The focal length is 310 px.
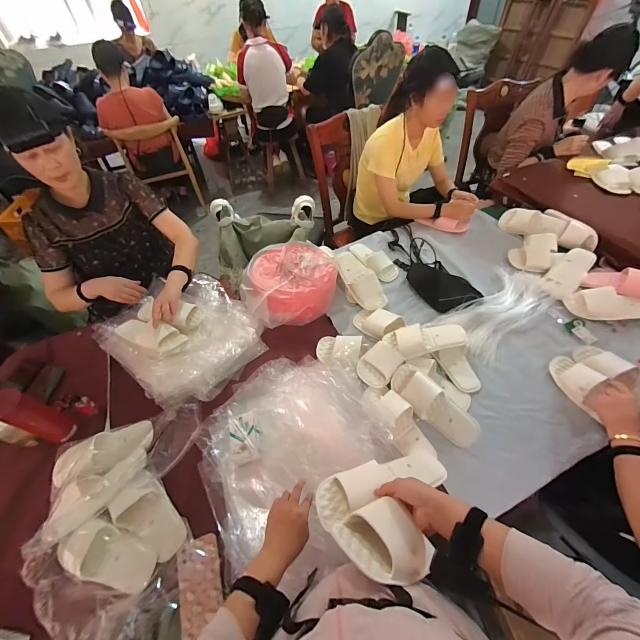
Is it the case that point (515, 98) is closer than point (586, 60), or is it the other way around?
point (586, 60)

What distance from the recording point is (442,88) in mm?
1023

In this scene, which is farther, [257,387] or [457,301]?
[457,301]

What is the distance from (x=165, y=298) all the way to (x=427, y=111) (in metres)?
1.111

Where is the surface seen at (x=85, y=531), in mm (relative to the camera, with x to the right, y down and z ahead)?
(-477, 431, 624)

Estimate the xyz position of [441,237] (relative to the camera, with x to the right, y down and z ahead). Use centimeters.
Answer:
(46.6, -31.5, 117.2)

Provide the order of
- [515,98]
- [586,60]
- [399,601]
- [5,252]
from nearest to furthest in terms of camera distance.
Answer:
1. [399,601]
2. [586,60]
3. [515,98]
4. [5,252]

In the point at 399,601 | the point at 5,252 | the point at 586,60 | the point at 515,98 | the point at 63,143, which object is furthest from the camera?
the point at 5,252

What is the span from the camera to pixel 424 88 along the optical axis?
1058 mm

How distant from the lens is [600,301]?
88.2 centimetres

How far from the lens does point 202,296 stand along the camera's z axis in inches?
41.06

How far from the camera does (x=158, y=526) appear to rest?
0.647m

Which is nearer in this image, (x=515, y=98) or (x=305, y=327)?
(x=305, y=327)

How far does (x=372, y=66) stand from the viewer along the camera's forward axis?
5.891 feet

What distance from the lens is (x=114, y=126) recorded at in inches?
70.52

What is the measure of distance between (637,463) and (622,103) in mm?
1723

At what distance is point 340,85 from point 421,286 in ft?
6.023

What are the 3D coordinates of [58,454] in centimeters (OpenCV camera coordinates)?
(-63.3, 32.6, 74.2)

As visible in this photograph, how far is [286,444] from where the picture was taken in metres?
0.726

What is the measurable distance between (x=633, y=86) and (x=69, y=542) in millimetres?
2541

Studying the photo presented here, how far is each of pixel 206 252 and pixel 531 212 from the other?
1.955 metres

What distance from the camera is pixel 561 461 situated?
0.702 meters

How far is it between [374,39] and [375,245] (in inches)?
54.82
